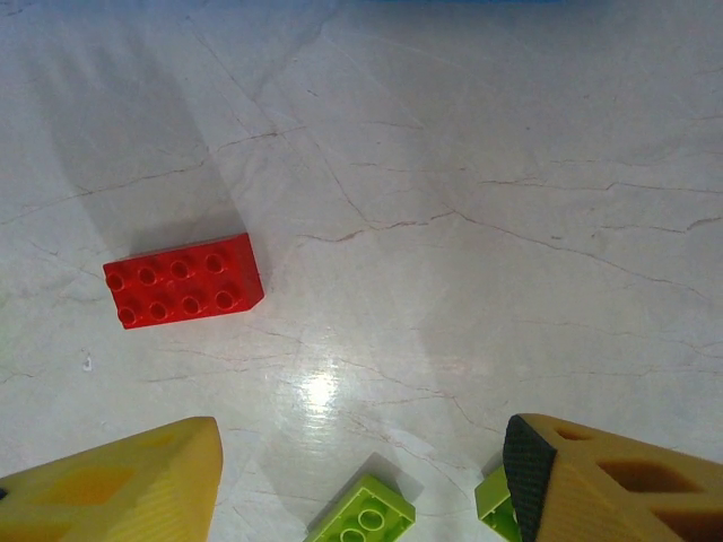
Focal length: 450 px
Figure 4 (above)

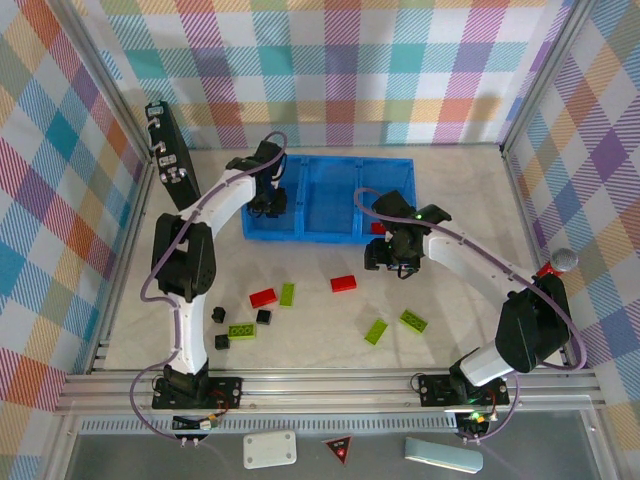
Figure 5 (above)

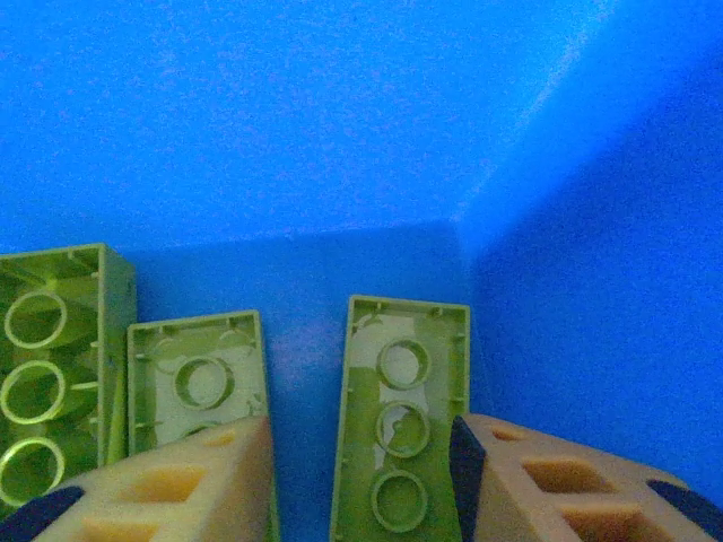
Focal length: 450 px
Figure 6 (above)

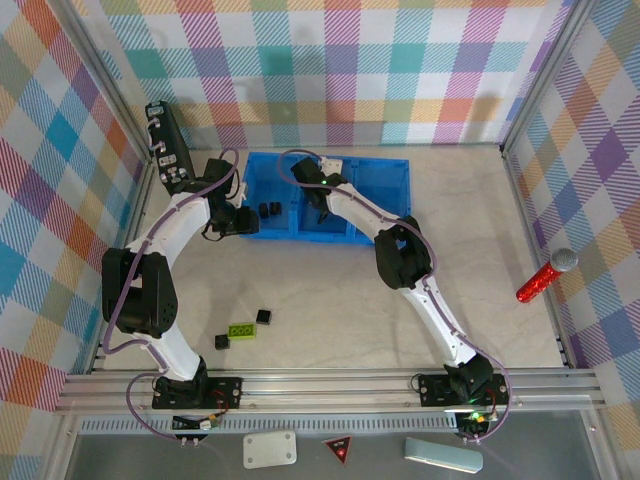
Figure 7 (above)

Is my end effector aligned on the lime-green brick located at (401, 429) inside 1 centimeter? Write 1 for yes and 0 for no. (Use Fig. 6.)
0
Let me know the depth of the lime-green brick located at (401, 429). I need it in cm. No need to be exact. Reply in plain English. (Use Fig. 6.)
I'd say 12 centimeters.
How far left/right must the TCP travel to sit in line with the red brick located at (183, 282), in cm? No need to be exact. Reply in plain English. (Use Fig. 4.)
About 8 centimeters to the left, I think.
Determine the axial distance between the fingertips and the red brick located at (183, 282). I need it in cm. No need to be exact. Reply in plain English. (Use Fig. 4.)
Estimated 10 centimeters.
